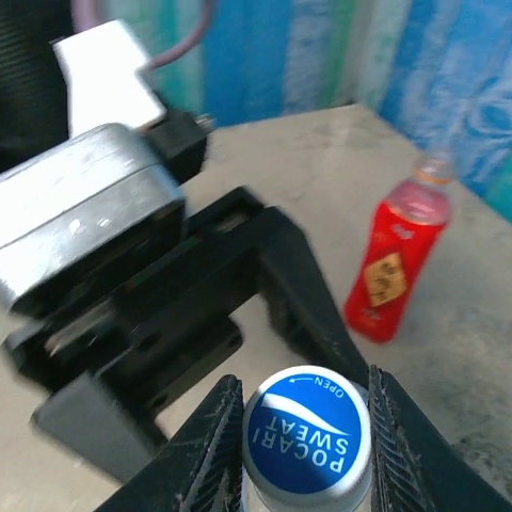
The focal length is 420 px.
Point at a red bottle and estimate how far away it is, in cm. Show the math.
Pixel: (411, 219)
Endpoints: (372, 231), (425, 257)
Size in pixels = √((425 − 372)² + (257 − 231)²) = 59 px
Actual size ≈ 5.0 cm
Distance from the camera = focal length × actual size / size in pixels = 420 × 5.0 / 59 = 35.6 cm
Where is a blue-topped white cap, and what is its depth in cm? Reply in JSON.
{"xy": [306, 416], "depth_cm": 8.1}
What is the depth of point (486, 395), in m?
0.426
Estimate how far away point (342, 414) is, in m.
0.072
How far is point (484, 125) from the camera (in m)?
0.641
